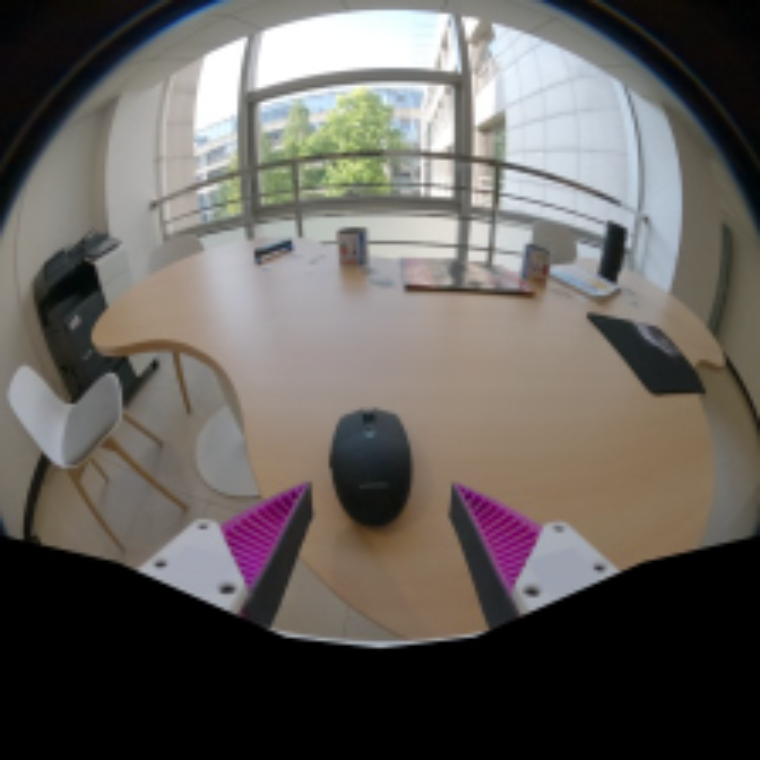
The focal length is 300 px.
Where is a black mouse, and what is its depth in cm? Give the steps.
Position in the image: (371, 463)
Edge pixels: (334, 474), (408, 463)
Span in the image = sqrt((408 - 334)^2 + (474 - 463)^2) = 75 px
Physical span: about 5.6 cm
Distance = focal length * physical span / span in the image = 300 * 5.6 / 75 = 22.4 cm
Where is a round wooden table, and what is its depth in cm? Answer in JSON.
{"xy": [408, 357], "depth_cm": 37.2}
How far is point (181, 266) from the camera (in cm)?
87.4
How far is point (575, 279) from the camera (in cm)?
64.1
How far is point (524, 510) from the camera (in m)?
0.21
